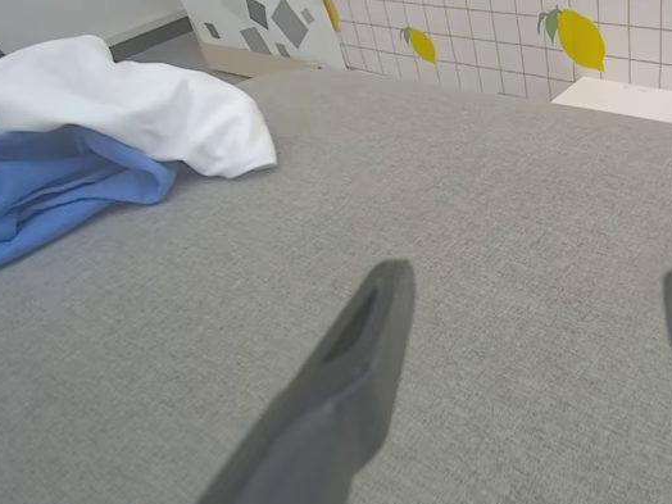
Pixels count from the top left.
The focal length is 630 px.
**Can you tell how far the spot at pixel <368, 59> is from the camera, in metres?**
Depth: 1.245 m.

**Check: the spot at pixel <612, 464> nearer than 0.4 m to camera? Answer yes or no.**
Yes

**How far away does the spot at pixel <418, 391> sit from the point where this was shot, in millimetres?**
Around 232 mm.

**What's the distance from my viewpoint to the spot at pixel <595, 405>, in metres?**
It's roughly 0.202 m from the lens.

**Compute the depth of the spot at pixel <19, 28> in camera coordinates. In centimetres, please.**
The spot at pixel <19, 28> sits about 189.2 cm away.

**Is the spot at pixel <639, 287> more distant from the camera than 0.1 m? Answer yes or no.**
Yes

